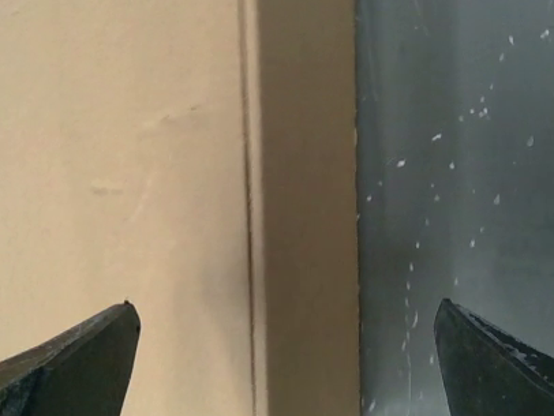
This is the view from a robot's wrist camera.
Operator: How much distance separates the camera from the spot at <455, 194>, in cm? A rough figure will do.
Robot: around 18 cm
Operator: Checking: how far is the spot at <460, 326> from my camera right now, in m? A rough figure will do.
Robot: around 0.13 m
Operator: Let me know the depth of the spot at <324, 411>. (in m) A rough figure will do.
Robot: around 0.18 m
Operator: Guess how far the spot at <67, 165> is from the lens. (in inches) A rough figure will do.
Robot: around 8 in
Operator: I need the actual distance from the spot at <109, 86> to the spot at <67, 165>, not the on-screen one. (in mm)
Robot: around 38 mm
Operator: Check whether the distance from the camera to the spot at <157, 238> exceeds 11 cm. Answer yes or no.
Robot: yes
